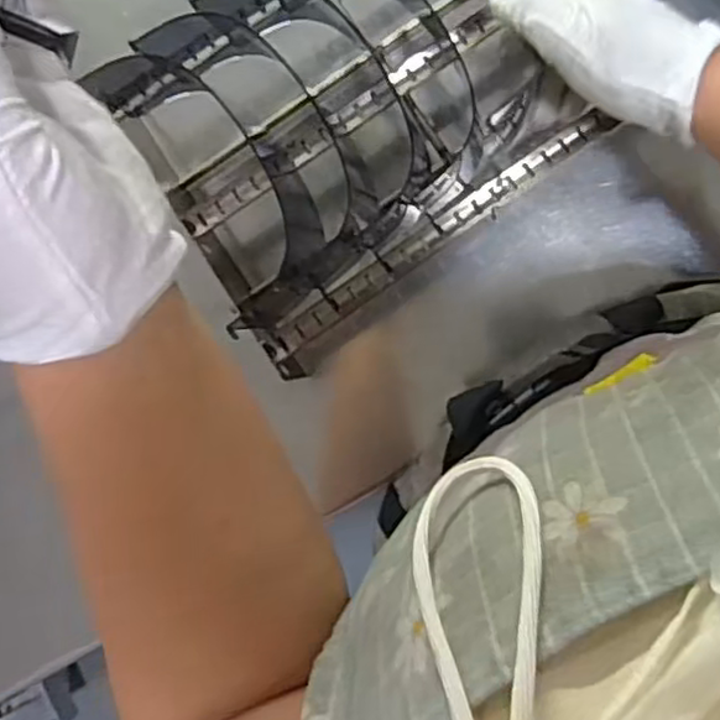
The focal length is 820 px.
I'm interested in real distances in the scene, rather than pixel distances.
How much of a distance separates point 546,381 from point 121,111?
11.63 inches

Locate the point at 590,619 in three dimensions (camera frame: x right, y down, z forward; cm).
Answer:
(6.0, 6.4, 21.0)

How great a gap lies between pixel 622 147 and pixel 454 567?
1.235 feet

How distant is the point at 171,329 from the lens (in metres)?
0.274

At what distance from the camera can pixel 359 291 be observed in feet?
1.575

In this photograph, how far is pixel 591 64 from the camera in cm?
34.6

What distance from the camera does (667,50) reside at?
33.5 centimetres

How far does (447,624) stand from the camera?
23.2 cm

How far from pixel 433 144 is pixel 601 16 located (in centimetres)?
14.2

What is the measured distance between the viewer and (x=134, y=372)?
270 millimetres

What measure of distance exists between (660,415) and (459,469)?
0.065m

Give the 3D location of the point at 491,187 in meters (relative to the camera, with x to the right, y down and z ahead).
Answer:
(0.078, -0.101, 0.458)

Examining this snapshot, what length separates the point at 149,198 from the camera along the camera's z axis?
25.7 cm

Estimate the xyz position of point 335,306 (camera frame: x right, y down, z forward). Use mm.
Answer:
(-10, -34, 482)

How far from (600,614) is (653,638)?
0.045ft

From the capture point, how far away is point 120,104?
0.494m

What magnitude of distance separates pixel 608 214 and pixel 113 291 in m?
0.362

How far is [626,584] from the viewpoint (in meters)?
0.211
